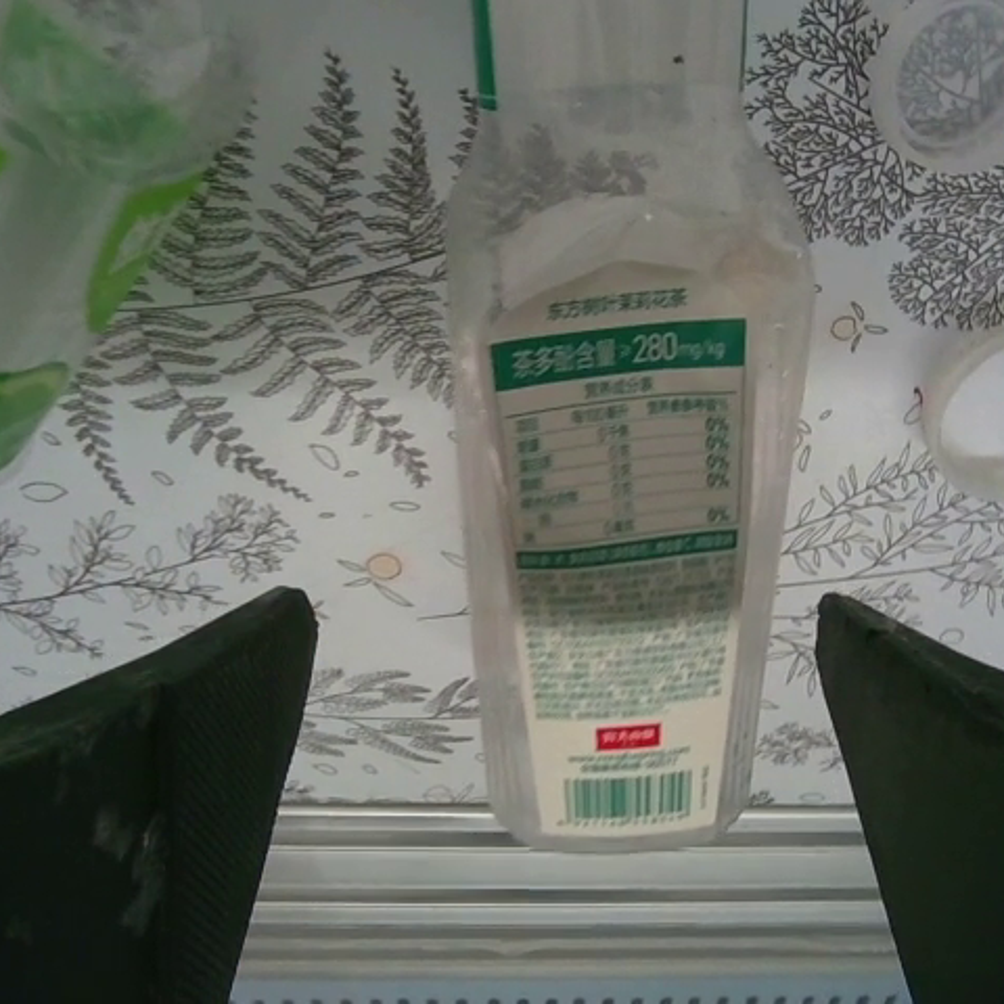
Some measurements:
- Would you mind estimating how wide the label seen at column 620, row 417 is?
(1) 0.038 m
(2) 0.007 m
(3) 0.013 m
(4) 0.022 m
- 1
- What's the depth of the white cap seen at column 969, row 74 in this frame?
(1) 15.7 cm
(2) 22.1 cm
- 1
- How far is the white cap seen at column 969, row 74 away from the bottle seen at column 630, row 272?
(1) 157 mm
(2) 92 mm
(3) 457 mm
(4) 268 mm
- 2
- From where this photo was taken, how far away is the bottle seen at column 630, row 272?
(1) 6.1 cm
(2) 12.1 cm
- 2
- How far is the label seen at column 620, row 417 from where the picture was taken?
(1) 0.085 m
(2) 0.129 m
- 2
